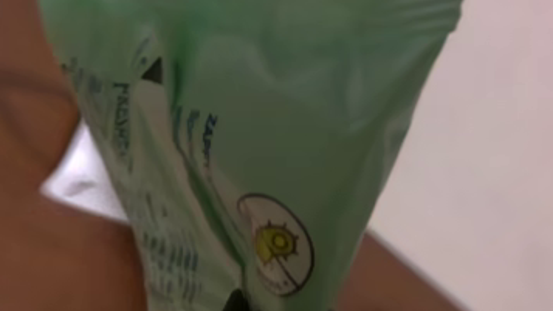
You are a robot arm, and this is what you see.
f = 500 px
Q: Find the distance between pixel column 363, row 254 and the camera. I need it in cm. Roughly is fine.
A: That's 55 centimeters.
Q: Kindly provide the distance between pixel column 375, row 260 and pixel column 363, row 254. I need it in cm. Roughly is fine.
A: ~2 centimeters
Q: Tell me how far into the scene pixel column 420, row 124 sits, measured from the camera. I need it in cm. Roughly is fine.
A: Somewhere near 40 centimeters.
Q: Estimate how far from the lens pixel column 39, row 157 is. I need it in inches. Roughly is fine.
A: Estimated at 14 inches.
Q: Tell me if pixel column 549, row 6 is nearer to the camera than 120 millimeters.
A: No.
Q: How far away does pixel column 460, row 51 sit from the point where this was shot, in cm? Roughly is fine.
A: Approximately 33 centimeters.
